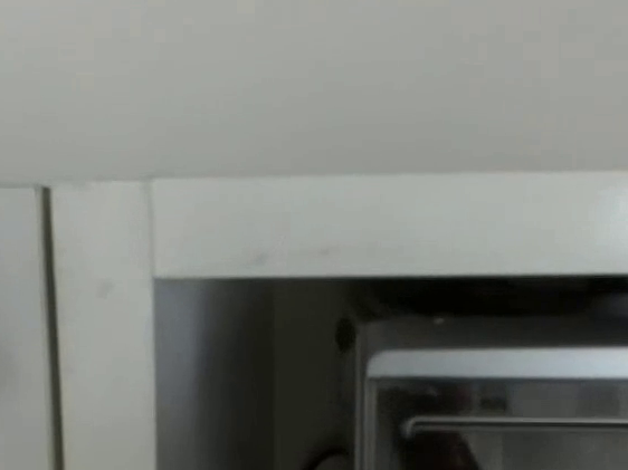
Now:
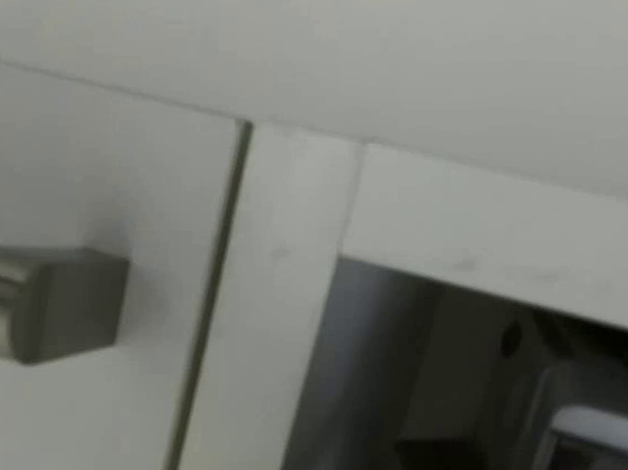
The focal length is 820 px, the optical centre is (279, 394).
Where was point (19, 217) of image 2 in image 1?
out of view
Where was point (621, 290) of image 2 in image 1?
[385, 247]
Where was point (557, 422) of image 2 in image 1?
[371, 370]
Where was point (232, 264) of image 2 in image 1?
[65, 310]
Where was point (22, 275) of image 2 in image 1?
out of view
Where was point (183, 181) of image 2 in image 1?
[1, 250]
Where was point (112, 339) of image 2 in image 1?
out of view
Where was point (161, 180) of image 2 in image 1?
out of view
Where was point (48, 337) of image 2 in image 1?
out of view
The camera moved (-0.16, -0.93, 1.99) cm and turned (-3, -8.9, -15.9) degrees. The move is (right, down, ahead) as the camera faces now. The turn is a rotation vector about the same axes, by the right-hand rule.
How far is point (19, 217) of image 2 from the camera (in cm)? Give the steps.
Match in image 1: out of view, so can't triangulate
Depth by eye ≈ 14.9 cm
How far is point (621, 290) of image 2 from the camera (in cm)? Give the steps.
Match in image 1: (385, 247)
Lens distortion: small
Without the rotation = (385, 247) rotated by (3, 8.9, 15.9) degrees = (563, 251)
Parallax in x = 563 − 621 = -58 px
Pixels from centre = 563 − 279 = 284 px
Depth = (focal length × move right − pixels from centre × move ahead) / parallax = (820 × (-0.16) − 284 × 1.99) / (-58) = (-131.2 − 565.16) / (-58) = -696.36 / (-58) = 12.0 cm
